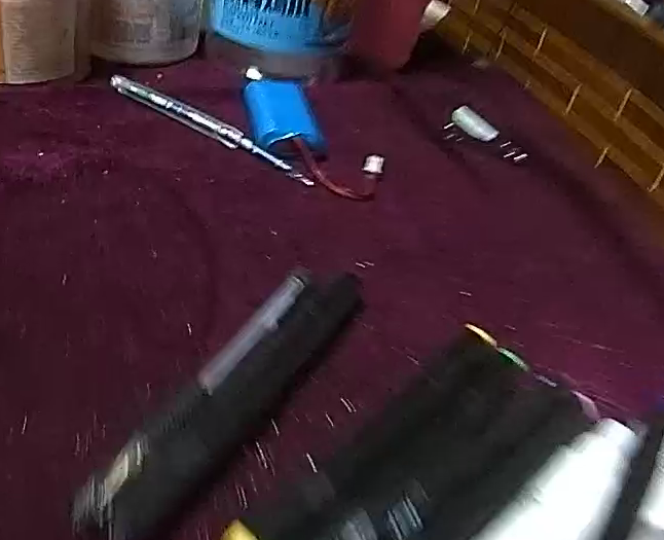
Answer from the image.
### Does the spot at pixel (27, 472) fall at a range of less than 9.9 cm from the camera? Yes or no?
No

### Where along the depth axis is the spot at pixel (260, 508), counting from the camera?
Close to 0.176 m.

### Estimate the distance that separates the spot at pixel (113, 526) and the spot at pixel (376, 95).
About 0.376 m apart.

